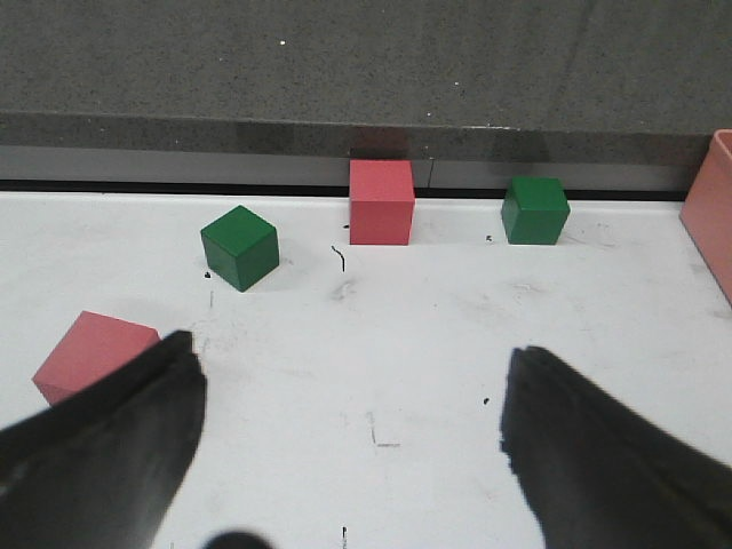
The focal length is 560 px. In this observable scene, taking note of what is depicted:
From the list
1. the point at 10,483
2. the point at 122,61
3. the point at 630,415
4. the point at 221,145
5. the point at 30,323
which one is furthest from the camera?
the point at 122,61

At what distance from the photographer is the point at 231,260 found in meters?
0.482

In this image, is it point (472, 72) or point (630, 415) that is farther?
point (472, 72)

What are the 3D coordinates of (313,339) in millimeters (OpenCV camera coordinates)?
(-45, 77, 478)

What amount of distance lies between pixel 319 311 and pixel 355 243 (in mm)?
88

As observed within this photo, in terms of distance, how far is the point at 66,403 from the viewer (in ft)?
0.259

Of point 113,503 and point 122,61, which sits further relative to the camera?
point 122,61

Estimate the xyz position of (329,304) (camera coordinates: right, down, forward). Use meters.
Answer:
(-0.033, 0.050, 0.503)

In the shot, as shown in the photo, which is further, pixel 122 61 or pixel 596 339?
pixel 122 61

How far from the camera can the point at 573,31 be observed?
687 millimetres

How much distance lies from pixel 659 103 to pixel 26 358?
63.5 cm

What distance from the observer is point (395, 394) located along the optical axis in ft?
1.463

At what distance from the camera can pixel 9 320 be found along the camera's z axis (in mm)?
476

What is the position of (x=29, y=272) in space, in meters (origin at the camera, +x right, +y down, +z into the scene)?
(-0.306, 0.021, 0.512)

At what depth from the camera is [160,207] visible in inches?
22.74

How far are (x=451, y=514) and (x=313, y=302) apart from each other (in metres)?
0.207

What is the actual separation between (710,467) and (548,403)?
1.20 inches

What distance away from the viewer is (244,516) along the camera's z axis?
14.93 inches

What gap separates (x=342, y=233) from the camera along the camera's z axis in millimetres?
565

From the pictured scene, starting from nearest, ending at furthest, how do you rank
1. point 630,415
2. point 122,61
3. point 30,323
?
point 630,415 → point 30,323 → point 122,61

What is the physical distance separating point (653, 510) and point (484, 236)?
50.8 centimetres

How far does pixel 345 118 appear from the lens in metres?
0.539
